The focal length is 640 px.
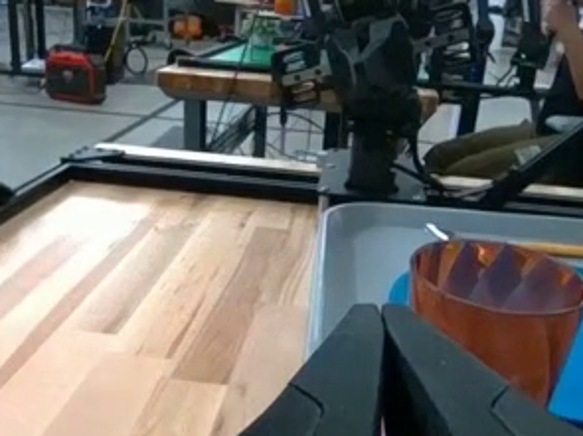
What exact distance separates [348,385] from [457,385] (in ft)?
0.042

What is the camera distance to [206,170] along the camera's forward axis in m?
0.837

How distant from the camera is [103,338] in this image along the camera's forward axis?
471mm

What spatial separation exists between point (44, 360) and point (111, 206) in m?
0.306

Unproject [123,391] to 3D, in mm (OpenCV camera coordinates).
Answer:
(-106, 110, 411)

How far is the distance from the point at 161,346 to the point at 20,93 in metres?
5.339

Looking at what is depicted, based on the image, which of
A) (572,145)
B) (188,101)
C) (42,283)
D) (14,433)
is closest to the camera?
(14,433)

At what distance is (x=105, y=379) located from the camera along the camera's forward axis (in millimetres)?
421

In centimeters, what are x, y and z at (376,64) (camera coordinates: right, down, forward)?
(7.5, -13.4, 55.7)

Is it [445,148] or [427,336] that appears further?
[445,148]

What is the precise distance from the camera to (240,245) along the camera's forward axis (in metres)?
0.641

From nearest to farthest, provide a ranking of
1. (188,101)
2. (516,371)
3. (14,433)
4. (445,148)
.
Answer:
1. (516,371)
2. (14,433)
3. (188,101)
4. (445,148)

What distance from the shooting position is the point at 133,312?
507mm

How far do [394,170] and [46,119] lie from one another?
4.196m

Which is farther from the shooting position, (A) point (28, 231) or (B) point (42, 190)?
(B) point (42, 190)

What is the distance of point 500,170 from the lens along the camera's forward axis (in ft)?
6.787

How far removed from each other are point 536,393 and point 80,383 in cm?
28.0

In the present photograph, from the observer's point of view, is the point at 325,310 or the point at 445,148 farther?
the point at 445,148

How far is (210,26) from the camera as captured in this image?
5.152m

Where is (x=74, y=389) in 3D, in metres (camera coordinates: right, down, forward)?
(-0.137, 0.109, 0.411)

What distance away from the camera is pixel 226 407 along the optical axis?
401 mm

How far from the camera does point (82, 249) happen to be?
2.005 ft

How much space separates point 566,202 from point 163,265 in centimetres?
49.8
